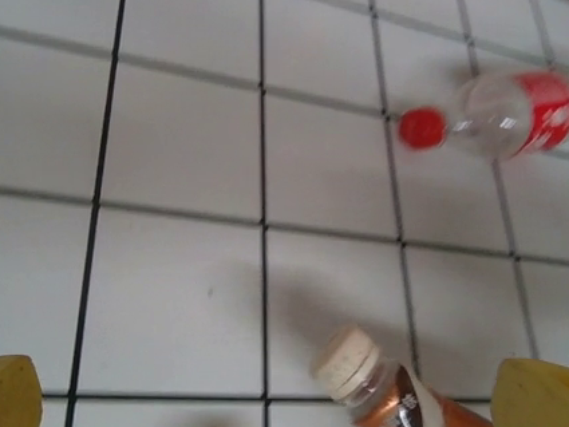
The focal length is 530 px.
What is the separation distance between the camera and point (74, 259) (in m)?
0.27

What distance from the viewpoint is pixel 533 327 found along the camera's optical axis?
384 millimetres

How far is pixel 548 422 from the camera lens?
3.16 inches

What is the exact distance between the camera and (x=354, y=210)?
35.7 centimetres

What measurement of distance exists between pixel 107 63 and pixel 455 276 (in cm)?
27.0

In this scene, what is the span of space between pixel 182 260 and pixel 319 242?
89mm

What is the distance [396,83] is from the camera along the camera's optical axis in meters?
0.42

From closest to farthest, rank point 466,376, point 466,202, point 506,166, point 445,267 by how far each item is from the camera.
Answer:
point 466,376, point 445,267, point 466,202, point 506,166

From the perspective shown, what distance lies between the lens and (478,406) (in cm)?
34.2

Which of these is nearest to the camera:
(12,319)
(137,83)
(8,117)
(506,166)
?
(12,319)

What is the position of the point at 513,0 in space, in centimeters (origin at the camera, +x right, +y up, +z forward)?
(22.7, 21.2, 52.5)

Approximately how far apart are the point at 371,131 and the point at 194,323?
7.55 inches

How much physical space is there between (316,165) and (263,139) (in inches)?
1.59

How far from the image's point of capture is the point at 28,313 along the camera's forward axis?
0.839ft

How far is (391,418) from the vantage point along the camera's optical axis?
0.774 ft

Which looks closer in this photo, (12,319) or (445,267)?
(12,319)

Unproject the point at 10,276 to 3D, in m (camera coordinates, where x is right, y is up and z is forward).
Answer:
(-0.137, -0.031, 0.258)

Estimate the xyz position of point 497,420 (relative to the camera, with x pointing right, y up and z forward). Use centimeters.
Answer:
(3.8, -3.7, 9.8)

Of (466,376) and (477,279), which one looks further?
(477,279)

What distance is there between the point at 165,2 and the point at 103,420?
0.27 m

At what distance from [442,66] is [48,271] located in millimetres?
347

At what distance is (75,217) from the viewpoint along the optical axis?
0.28 meters

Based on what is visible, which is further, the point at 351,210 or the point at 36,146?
the point at 351,210
